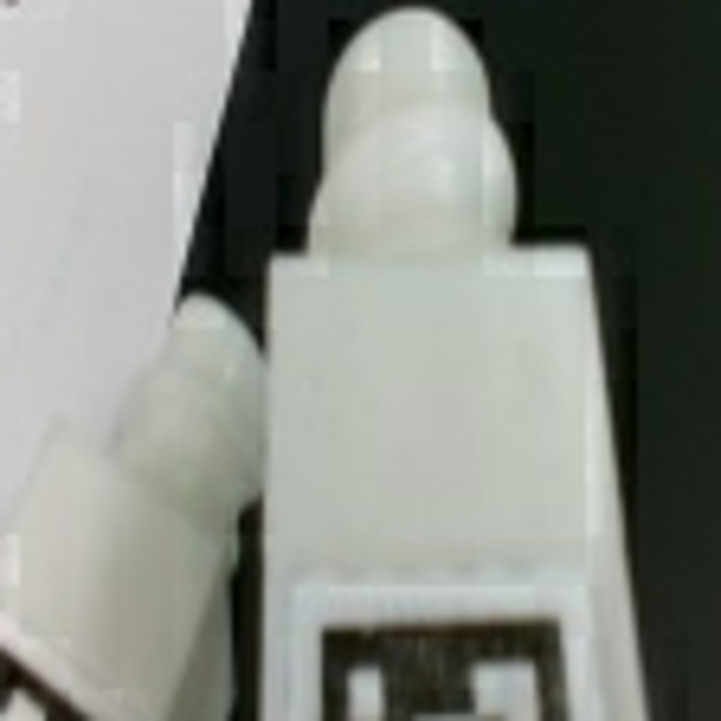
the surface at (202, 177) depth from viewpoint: 21 cm
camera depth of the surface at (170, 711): 14 cm
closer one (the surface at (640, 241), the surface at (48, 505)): The surface at (48, 505)
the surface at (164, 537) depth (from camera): 15 cm
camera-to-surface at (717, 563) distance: 19 cm
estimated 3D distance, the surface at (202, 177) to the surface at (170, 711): 9 cm
